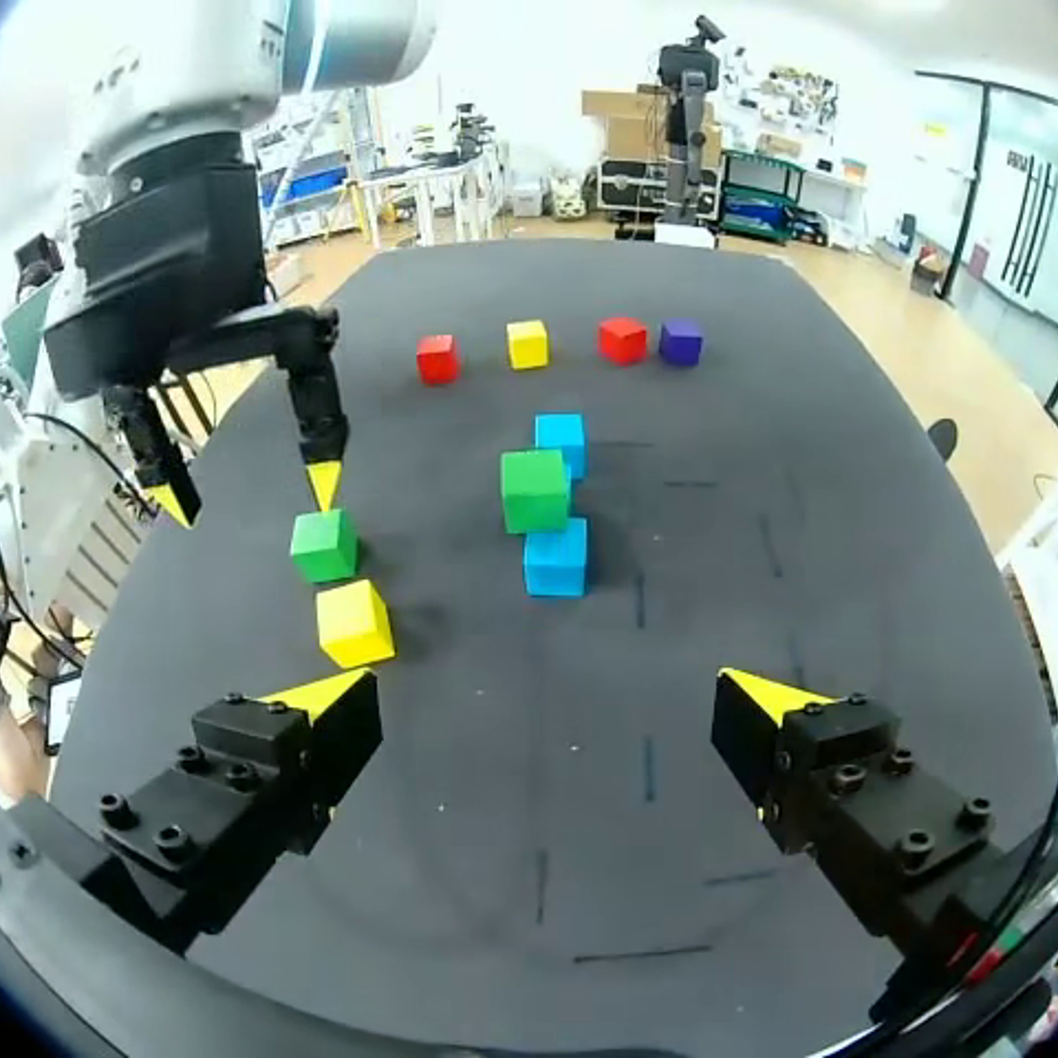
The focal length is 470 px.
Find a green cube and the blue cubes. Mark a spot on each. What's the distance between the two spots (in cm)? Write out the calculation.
Green cube: pixel (322, 543), depth ≈ 23.1 cm
Blue cubes: pixel (556, 556), depth ≈ 22.5 cm
Difference across the image ≈ 12.8 cm
Depth difference = 23.1 - 22.5 = 0.6 cm
Distance = √(difference across the image² + depth difference²) = √(12.8² + 0.6²) = 12.8 cm
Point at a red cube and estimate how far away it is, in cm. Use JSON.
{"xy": [435, 353], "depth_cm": 35.7}
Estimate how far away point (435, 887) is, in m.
0.146
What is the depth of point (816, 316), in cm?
48.5
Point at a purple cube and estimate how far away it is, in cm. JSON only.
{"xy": [682, 340], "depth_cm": 37.3}
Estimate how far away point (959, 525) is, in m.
0.269
